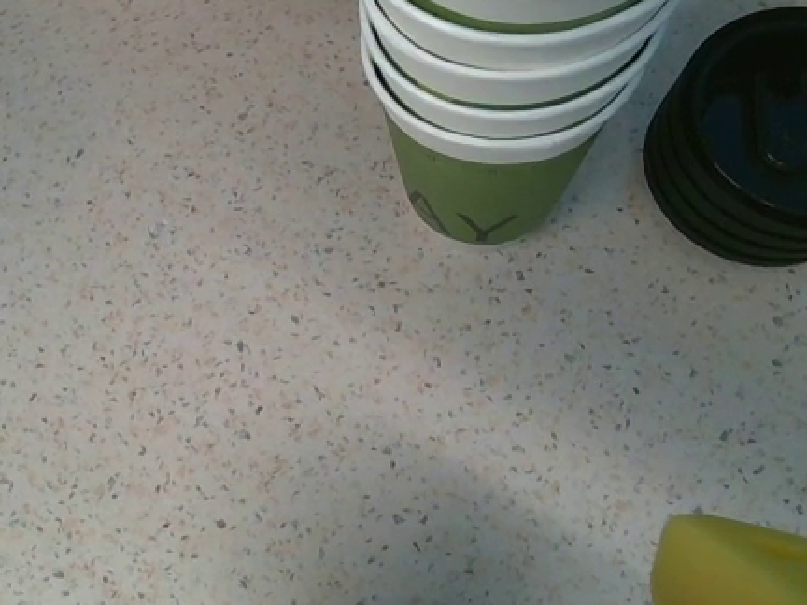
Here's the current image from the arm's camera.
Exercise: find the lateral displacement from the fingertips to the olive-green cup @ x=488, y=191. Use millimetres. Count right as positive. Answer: 63
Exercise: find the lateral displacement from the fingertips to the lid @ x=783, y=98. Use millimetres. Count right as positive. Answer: 183
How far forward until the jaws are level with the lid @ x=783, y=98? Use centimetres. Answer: 21.2
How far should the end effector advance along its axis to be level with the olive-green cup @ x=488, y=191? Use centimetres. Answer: 17.0
